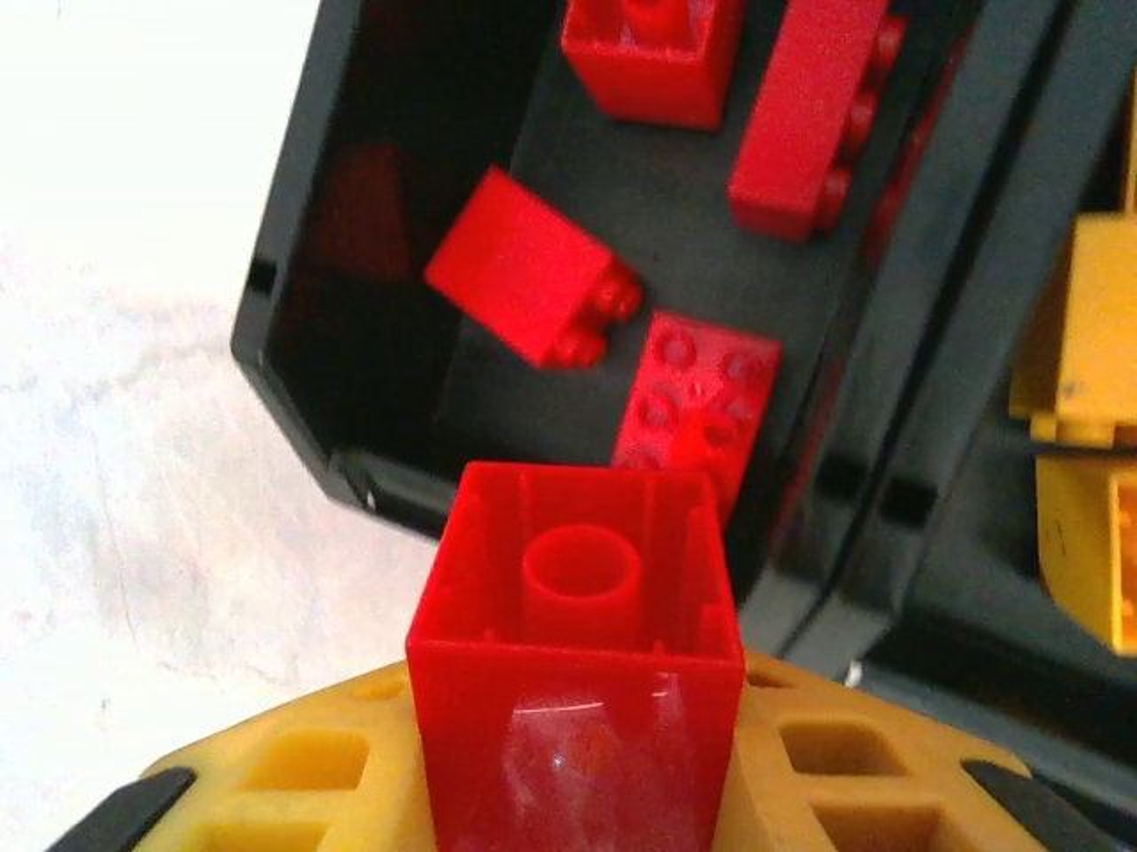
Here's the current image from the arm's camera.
the red lego located at (x=516, y=265) len (cm):
4.6
the red lego located at (x=516, y=265) width estimate (cm):
3.1
measured depth of the taller red studded plastic brick located at (x=539, y=590) (cm):
7.3
lens-to-red lego located at (x=516, y=265) distance (cm):
16.7
